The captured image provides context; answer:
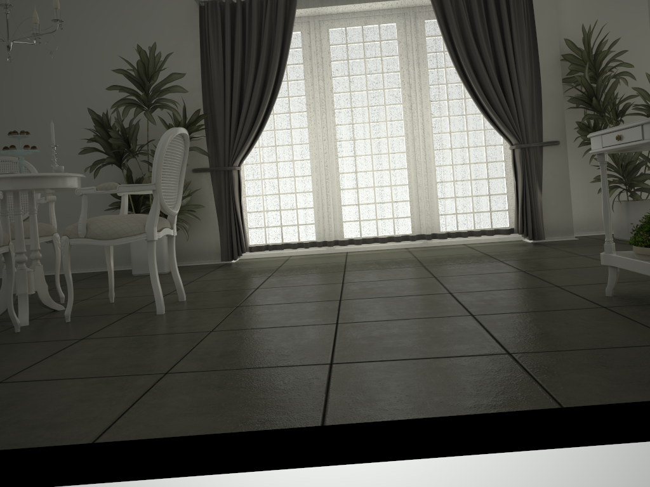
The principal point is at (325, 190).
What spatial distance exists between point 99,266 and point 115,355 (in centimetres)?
374

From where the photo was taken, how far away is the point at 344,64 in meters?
5.54

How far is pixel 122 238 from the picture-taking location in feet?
10.1

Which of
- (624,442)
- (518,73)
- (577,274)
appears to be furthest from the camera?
(518,73)

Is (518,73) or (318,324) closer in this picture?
(318,324)

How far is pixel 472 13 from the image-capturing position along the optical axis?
532cm

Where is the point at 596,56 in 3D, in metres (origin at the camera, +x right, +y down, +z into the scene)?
(2.55, -1.26, 5.26)

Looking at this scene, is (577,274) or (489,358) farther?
(577,274)

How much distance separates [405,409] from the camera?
4.90ft

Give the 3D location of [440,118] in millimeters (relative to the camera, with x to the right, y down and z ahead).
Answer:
(1130, -706, 5465)

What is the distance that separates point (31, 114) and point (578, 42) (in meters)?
5.70

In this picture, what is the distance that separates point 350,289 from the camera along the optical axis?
349cm

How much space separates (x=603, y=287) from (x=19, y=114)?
5586 millimetres

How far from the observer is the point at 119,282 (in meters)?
4.69

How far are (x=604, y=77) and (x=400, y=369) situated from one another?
471 cm

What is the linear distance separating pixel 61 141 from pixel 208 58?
178 cm

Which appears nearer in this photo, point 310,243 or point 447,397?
point 447,397

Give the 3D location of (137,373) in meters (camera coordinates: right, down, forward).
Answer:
(-0.67, 0.66, 2.01)

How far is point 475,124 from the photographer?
5438 millimetres

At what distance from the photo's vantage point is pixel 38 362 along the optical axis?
2.27 m

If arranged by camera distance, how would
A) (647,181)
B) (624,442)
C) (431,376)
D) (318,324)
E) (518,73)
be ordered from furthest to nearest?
(647,181) → (518,73) → (318,324) → (431,376) → (624,442)

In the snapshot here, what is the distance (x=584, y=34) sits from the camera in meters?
5.46

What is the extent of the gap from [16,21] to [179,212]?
8.81 ft
